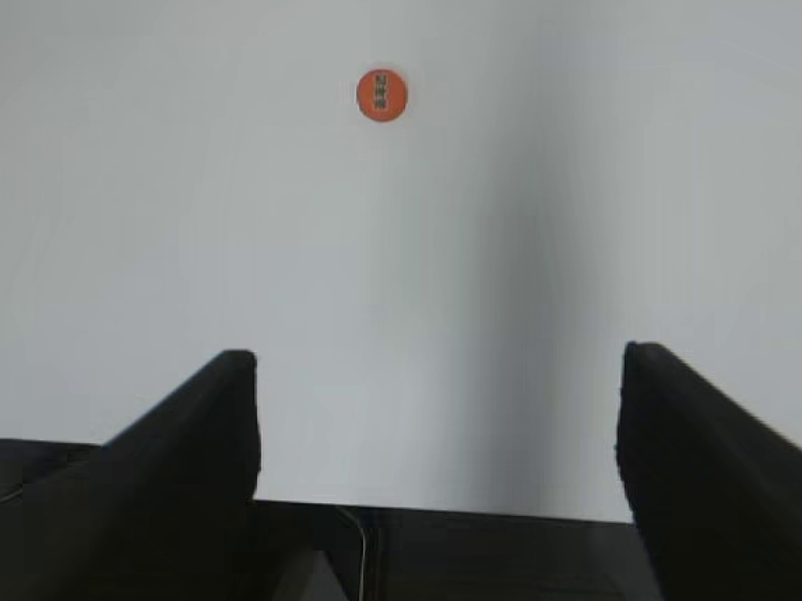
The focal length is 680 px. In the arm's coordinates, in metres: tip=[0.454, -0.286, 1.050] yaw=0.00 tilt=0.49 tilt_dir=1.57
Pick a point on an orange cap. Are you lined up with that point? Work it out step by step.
Orange cap: pixel (383, 87)
Spot straight below the gripper: (433, 331)
Gap right in the image ≈ -0.030 m
Gap up in the image ≈ 0.148 m
Image right, in the arm's axes = (cos(yaw), sin(yaw)) = (cos(0.00), sin(0.00)) = (1.000, 0.000)
Image up, in the arm's axes = (-sin(yaw), cos(yaw)) = (0.000, 1.000)
Move = gap right · image right + gap up · image up = -0.030 · (1.000, 0.000) + 0.148 · (0.000, 1.000) = (-0.030, 0.148) m
New position = tip + move = (0.454, -0.286) + (-0.030, 0.148) = (0.424, -0.138) m
Distance to move = √((-0.030)² + 0.148²) = 0.151 m
Lined up (within 0.02 m)? 0.151 ≥ 0.02, so no
